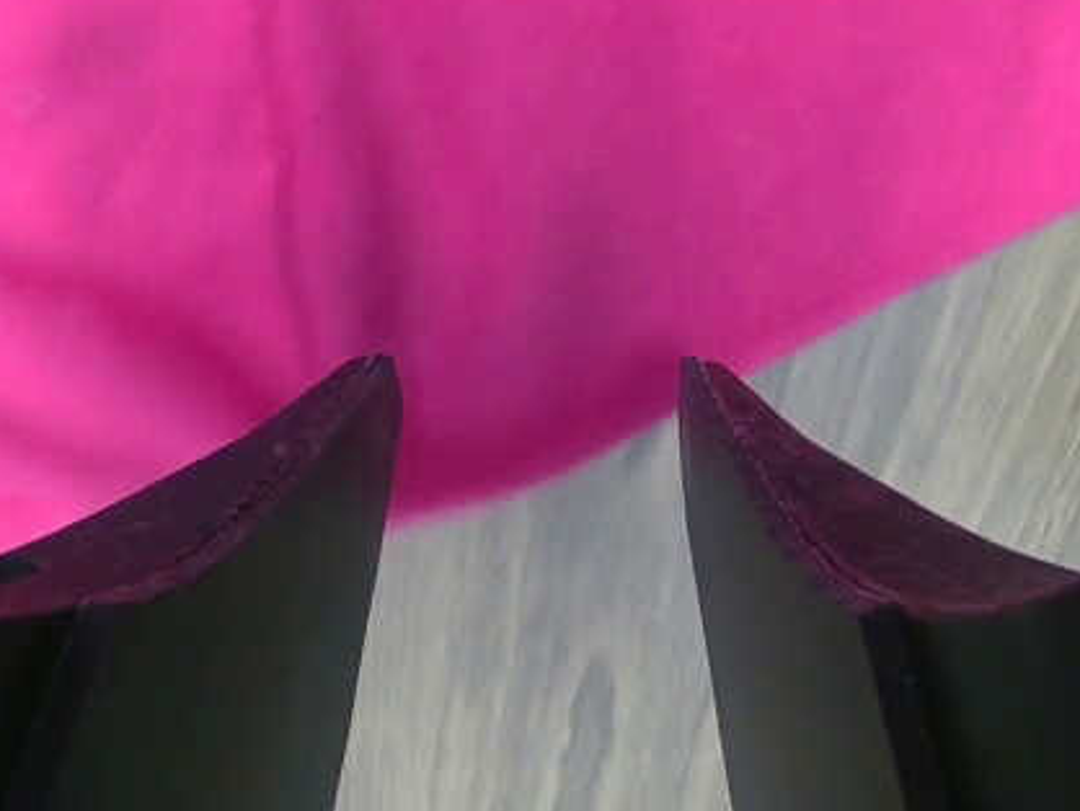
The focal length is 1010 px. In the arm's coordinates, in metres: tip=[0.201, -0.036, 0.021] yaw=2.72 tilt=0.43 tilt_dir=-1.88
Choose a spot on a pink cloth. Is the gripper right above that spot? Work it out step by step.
Pink cloth: at (530, 14)
Going straight down, the gripper lands at: (543, 332)
Gap right in the image ≈ -0.001 m
Gap up in the image ≈ 0.051 m
Image right, in the arm's axes = (cos(yaw), sin(yaw)) = (cos(2.72), sin(2.72)) = (-0.912, 0.409)
Image up, in the arm's axes = (-sin(yaw), cos(yaw)) = (-0.409, -0.912)
Move = gap right * image right + gap up * image up = -0.001 * (-0.912, 0.409) + 0.051 * (-0.409, -0.912) = (-0.020, -0.047) m
Target = tip + move = (0.201, -0.036) + (-0.020, -0.047) = (0.181, -0.083) m
Distance to move = sqrt((-0.020)^2 + (-0.047)^2) = 0.051 m
Lined up (within 0.02 m)? 0.051 >= 0.02, so no
